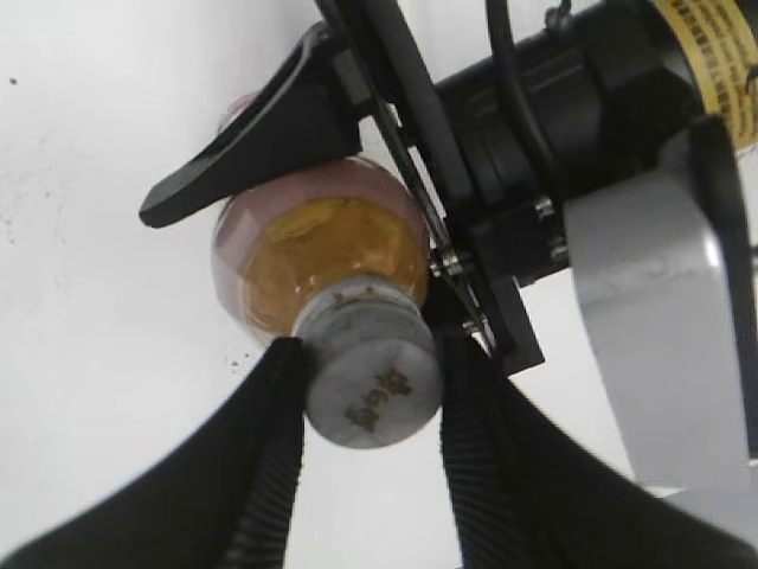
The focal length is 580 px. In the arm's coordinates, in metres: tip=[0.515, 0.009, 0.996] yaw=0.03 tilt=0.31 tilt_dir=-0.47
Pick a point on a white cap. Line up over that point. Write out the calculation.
White cap: at (373, 382)
Going straight down, the gripper lands at: (376, 384)
Gap right in the picture ~ -0.002 m
Gap up in the picture ~ 0.005 m
Picture right, in the arm's axes = (cos(yaw), sin(yaw)) = (cos(0.03), sin(0.03)) = (1.000, 0.030)
Picture up, in the arm's axes = (-sin(yaw), cos(yaw)) = (-0.030, 1.000)
Move = gap right * picture right + gap up * picture up = -0.002 * (1.000, 0.030) + 0.005 * (-0.030, 1.000) = (-0.002, 0.005) m
Goal = tip + move = (0.515, 0.009) + (-0.002, 0.005) = (0.513, 0.014) m
Length of the move = sqrt((-0.002)**2 + 0.005**2) = 0.005 m
Already lined up (within 0.02 m)? 0.005 < 0.02, so yes
